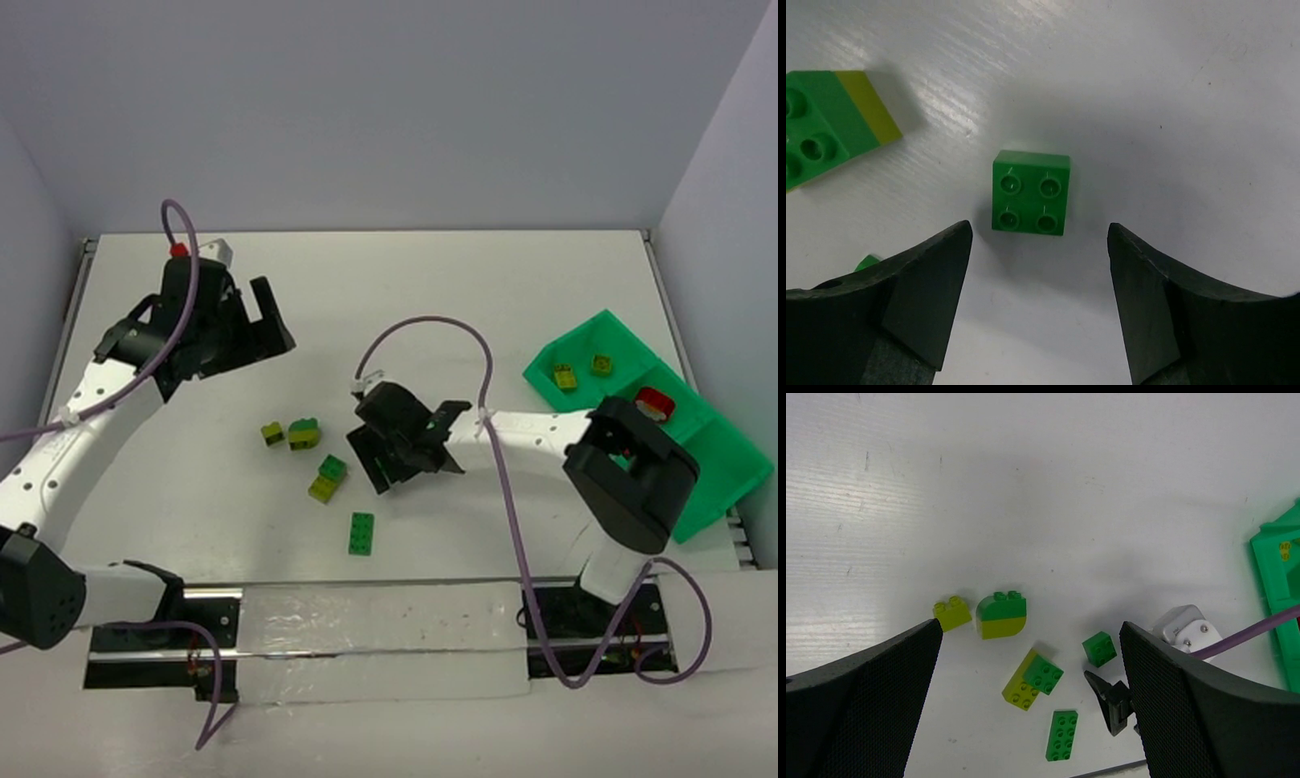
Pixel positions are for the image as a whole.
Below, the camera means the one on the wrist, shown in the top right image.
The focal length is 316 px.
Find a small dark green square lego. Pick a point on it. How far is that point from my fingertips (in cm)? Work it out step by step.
Where the fingertips would meet: at (1038, 230), depth ~ 14.9 cm
Small dark green square lego: at (1031, 193), depth ~ 13.0 cm
Forward = object depth - fingertip depth = 13.0 - 14.9 = -1.9 cm
Right of the fingertips ~ -0.2 cm
Down from the fingertips ~ -1.8 cm
Straight-line distance = sqrt(forward**2 + right**2 + down**2) = sqrt((-1.9)**2 + (-0.2)**2 + (-1.8)**2) = 2.6 cm
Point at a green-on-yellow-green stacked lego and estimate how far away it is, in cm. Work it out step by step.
Position in the image: (826, 128)
Opposite edges: (800, 71), (844, 162)
Size in pixels = sqrt((844 - 800)**2 + (162 - 71)**2) = 101 px
Real size ~ 3.2 cm
Distance = focal length * real size / size in pixels = 316 * 3.2 / 101 = 10.0 cm
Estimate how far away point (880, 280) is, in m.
0.078
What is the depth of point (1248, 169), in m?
0.141
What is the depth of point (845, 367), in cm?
6.4
